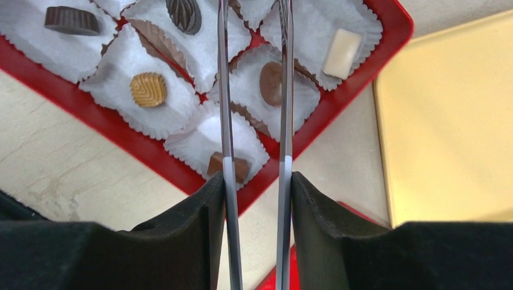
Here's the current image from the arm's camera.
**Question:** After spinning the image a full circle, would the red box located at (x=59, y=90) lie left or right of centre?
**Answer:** left

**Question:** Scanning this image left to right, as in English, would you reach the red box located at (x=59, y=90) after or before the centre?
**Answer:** before

